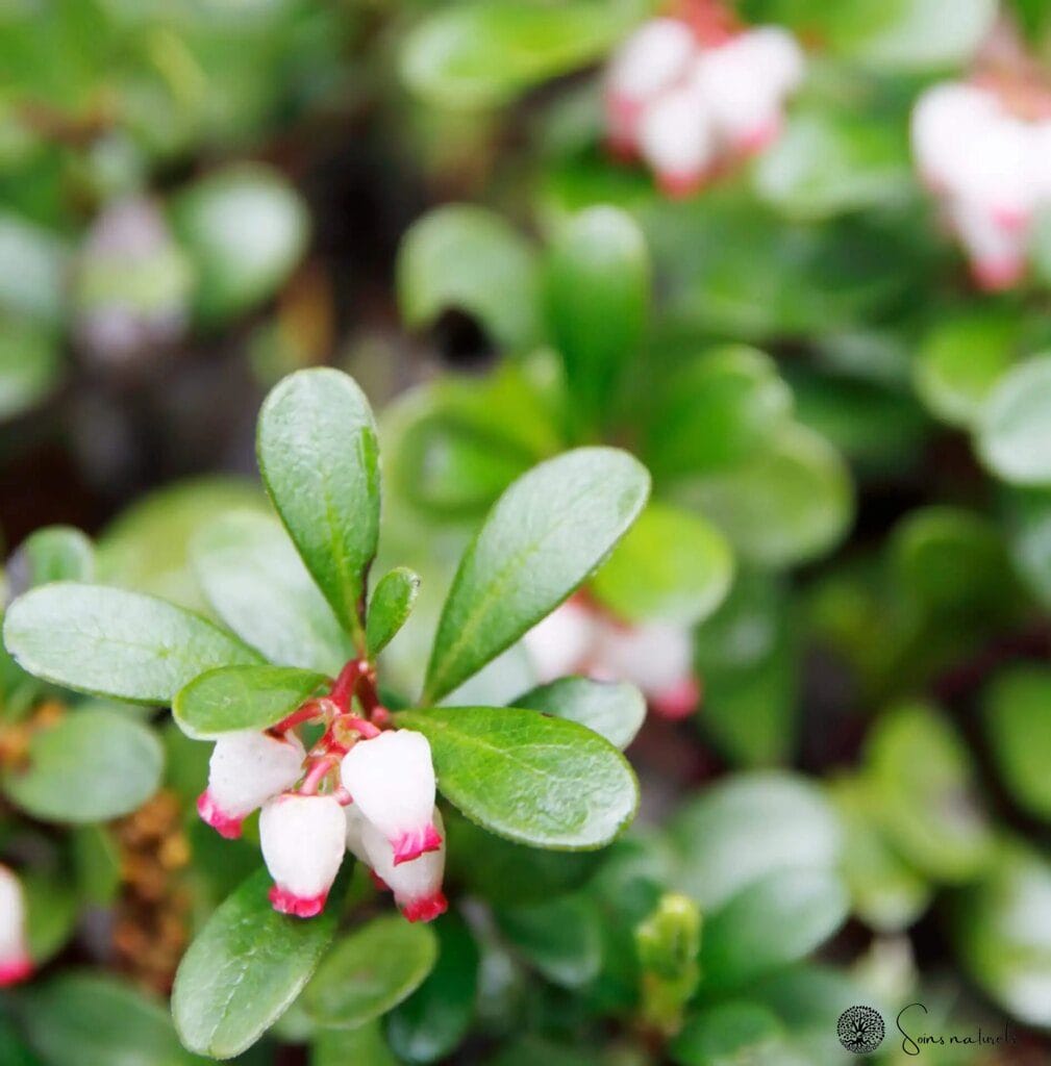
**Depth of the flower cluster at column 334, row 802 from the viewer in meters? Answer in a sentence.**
The flower cluster at column 334, row 802 sits about 0.09 metres away.

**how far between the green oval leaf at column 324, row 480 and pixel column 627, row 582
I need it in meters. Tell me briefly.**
About 0.03 metres, straight-line.

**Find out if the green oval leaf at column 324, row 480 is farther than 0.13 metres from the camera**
no

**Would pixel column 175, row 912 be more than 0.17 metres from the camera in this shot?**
no

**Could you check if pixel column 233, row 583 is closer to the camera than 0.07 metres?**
no

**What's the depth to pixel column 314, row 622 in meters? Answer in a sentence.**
I'd say 0.11 metres.

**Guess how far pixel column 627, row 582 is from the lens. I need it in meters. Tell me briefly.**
Roughly 0.12 metres.

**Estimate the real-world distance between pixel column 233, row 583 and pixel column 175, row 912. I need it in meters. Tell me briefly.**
Around 0.03 metres, point to point.

